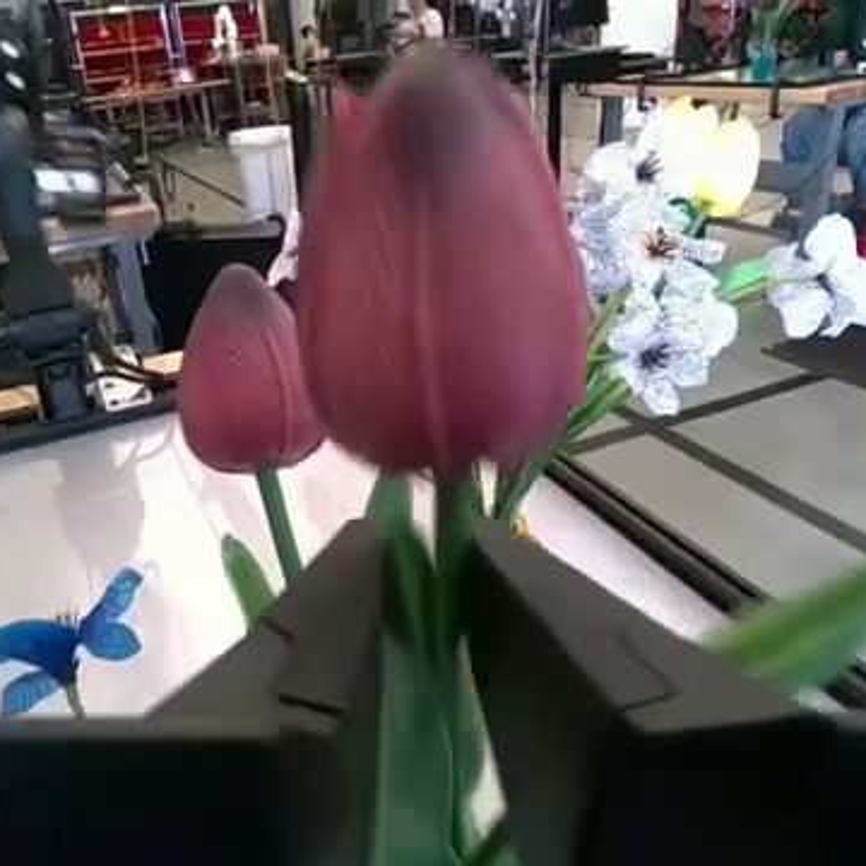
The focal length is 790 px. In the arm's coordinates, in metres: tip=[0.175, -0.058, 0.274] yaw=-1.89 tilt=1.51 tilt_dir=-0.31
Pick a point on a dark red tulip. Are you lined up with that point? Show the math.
Dark red tulip: pixel (441, 273)
Going straight down, the gripper lands at: (409, 570)
Gap right in the image ≈ 0.006 m
Gap up in the image ≈ -0.008 m (measured parallel to the ground, though from here the point appears above the landing spot)
Image right, in the arm's axes = (cos(yaw), sin(yaw)) = (cos(-1.89), sin(-1.89)) = (-0.314, -0.949)
Image up, in the arm's axes = (-sin(yaw), cos(yaw)) = (0.949, -0.314)
Move = gap right * image right + gap up * image up = 0.006 * (-0.314, -0.949) + (-0.008) * (0.949, -0.314) = (-0.009, -0.003) m
Target = tip + move = (0.175, -0.058) + (-0.009, -0.003) = (0.166, -0.061) m
Distance to move = sqrt((-0.009)^2 + (-0.003)^2) = 0.009 m
Lined up (within 0.02 m)? 0.009 < 0.02, so yes
